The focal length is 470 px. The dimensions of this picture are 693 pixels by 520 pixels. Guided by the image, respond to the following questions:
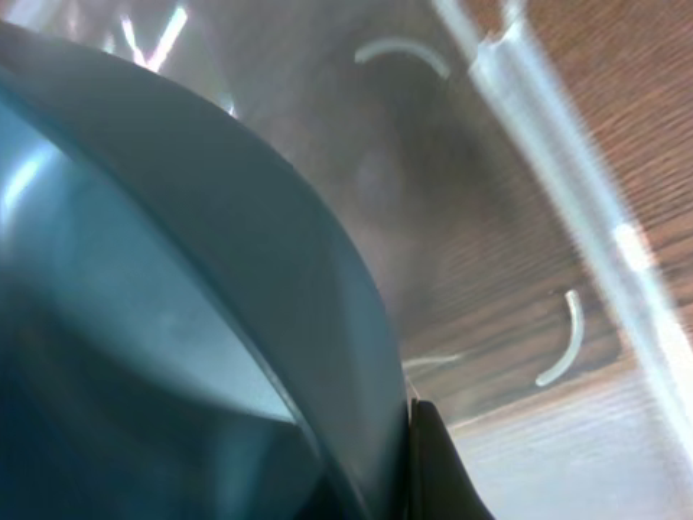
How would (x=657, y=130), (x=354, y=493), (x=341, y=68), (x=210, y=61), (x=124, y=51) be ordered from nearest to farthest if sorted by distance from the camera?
(x=354, y=493), (x=657, y=130), (x=341, y=68), (x=210, y=61), (x=124, y=51)

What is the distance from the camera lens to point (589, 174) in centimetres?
15.6

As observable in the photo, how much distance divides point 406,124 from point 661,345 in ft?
0.403

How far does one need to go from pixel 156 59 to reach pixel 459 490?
24.5cm

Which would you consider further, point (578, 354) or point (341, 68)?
point (341, 68)

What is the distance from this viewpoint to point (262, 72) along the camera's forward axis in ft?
0.691

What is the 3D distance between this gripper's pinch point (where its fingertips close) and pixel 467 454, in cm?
12.1

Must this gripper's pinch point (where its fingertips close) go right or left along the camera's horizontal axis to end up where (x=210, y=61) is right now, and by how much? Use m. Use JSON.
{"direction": "left", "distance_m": 0.070}

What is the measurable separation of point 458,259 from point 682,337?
0.082 metres

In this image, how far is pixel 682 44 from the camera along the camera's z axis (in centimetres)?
13.7

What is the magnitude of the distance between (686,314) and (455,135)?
10.2 centimetres

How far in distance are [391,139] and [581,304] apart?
96 millimetres

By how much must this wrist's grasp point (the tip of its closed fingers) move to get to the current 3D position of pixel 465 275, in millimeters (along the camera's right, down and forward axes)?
(40, -29, 88)

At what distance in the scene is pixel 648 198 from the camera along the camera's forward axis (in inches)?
5.84

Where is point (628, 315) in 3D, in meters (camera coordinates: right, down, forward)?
(0.099, 0.020, 0.157)

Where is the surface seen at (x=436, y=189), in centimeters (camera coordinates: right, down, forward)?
(3.6, -2.8, 18.2)

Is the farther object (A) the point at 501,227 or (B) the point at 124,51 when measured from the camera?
(B) the point at 124,51

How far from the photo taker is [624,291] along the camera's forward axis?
0.513 feet

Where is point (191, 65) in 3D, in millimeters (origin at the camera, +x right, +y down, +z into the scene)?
(-74, -93, 229)

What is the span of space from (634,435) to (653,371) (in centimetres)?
2.6

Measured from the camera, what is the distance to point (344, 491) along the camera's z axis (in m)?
0.060

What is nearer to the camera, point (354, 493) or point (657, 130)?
point (354, 493)

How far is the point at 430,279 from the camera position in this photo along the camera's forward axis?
190 mm

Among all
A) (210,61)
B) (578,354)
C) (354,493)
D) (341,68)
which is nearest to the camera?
(354,493)

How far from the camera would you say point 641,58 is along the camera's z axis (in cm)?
14.3

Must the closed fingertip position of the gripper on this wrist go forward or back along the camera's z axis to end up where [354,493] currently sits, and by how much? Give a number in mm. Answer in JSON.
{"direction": "back", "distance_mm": 35}

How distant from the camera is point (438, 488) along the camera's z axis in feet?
0.202
